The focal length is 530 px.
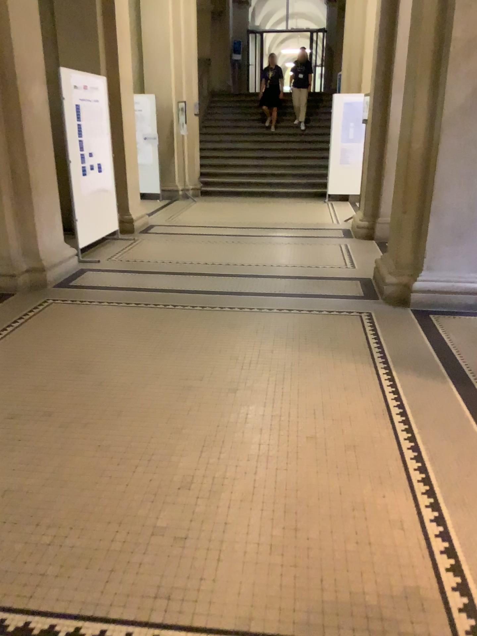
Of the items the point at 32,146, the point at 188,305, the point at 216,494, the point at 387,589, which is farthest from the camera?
the point at 32,146

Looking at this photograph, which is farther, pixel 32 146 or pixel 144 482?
pixel 32 146

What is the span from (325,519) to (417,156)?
3.15m

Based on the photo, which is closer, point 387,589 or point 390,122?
point 387,589

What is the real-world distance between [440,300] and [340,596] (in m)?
3.02

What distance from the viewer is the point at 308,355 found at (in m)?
3.44

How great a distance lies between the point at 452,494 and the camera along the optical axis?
2127 mm

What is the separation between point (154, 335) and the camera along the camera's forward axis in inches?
148

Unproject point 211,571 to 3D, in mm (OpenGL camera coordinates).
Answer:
(-89, -877, -1773)

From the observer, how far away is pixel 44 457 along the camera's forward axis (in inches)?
93.8

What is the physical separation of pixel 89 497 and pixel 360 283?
11.1 ft

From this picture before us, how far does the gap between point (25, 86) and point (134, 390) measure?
3252 mm

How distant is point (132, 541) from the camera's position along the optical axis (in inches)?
74.6

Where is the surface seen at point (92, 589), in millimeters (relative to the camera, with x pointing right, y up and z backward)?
(-470, -898, -1701)

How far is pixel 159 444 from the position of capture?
2.47m

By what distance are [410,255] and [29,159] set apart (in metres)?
3.45

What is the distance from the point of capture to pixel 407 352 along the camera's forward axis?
3.44 meters

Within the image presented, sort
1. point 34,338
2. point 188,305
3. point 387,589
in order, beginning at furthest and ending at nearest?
point 188,305 → point 34,338 → point 387,589

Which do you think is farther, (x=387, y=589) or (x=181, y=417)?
(x=181, y=417)

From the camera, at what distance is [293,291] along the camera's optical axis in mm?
4688

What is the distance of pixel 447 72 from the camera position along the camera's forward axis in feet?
12.6

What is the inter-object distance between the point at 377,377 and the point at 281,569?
1.59 metres

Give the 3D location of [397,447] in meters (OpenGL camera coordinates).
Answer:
(0.75, -0.63, -2.45)
